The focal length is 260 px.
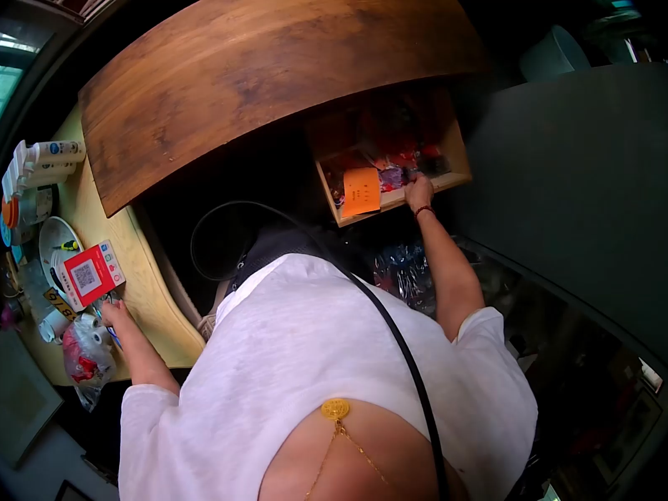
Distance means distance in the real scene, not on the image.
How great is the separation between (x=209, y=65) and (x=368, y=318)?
1.535 feet

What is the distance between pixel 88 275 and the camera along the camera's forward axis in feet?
1.36

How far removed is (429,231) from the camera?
0.47 metres

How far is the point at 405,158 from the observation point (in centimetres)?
69.5

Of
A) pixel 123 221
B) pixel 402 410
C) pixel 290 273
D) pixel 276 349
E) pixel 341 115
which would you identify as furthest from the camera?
pixel 341 115

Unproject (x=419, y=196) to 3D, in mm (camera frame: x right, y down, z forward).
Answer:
(185, -115, 526)

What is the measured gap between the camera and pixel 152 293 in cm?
54.3

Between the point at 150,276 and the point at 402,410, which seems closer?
the point at 402,410

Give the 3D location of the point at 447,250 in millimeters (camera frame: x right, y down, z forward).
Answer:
(196, 0, 413)

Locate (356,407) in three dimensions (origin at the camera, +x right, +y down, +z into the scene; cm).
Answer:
(1.8, 11.8, 16.8)

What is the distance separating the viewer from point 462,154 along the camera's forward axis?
23.87 inches

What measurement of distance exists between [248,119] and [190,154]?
0.386 ft

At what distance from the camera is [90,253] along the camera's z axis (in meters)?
0.43

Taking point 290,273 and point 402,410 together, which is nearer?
point 402,410

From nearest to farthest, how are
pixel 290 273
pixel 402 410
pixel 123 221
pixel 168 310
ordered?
1. pixel 402 410
2. pixel 290 273
3. pixel 123 221
4. pixel 168 310

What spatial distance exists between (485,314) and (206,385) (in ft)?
0.99

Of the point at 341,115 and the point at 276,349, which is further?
the point at 341,115

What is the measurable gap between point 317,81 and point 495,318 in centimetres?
43.4

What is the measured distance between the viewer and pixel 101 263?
1.492ft

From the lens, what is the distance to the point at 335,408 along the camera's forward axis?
16.6 centimetres

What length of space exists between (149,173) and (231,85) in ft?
0.72

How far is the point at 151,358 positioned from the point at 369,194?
62.3cm

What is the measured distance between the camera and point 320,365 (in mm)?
180
